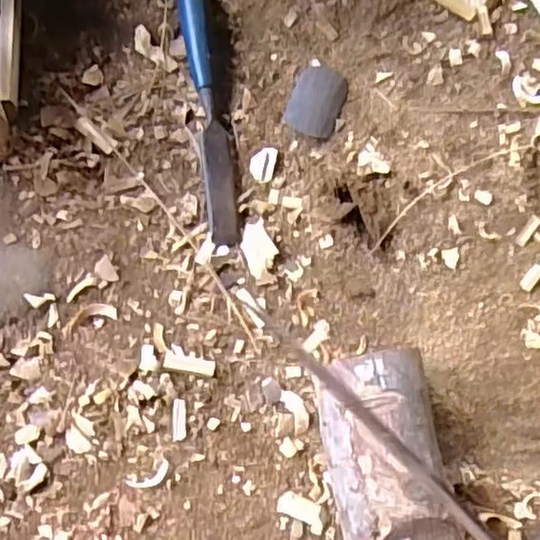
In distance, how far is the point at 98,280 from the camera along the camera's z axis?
49.0cm

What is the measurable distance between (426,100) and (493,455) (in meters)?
0.277

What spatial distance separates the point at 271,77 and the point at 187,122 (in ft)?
0.262

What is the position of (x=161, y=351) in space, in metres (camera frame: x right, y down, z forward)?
(-0.080, 0.060, 0.484)

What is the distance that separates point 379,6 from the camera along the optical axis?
555 mm

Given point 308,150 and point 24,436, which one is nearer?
point 24,436

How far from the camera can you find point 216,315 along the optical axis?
1.615 feet

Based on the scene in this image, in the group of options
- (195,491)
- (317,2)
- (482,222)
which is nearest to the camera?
(195,491)

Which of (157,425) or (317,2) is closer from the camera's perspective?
(157,425)

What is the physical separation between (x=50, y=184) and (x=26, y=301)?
0.098 metres

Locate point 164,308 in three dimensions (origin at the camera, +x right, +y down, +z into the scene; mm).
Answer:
(-79, 29, 493)

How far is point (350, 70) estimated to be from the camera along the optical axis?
546mm

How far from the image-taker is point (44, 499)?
0.454 m

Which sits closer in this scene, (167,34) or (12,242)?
(12,242)

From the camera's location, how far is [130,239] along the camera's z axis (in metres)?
0.503

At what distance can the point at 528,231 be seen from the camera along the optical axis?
50.6 cm

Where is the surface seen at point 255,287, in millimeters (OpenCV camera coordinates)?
(-11, 13, 500)

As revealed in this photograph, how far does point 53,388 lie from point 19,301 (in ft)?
0.228

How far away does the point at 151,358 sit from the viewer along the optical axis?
0.482 meters

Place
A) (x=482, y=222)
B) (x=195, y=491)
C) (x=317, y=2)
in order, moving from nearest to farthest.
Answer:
(x=195, y=491) → (x=482, y=222) → (x=317, y=2)

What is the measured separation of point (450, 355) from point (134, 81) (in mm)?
334

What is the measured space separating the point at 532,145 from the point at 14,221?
40.5 centimetres

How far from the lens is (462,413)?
0.475 meters
